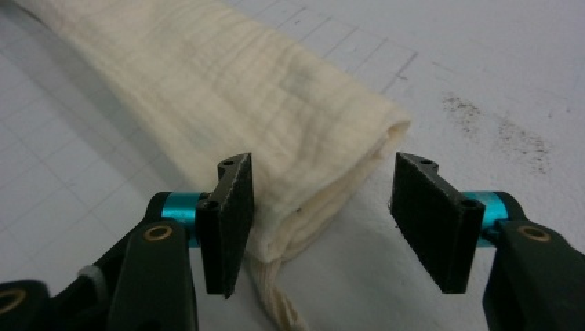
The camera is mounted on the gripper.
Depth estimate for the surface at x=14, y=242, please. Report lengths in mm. The depth is 108 millimetres.
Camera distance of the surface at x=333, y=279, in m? Close to 0.100 metres.
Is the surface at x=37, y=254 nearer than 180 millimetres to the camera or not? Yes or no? yes
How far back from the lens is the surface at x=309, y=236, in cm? About 10.6 centimetres from the camera.
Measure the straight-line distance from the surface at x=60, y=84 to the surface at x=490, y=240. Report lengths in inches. ~7.7 inches
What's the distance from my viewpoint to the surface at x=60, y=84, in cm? 15.4 centimetres, roughly.
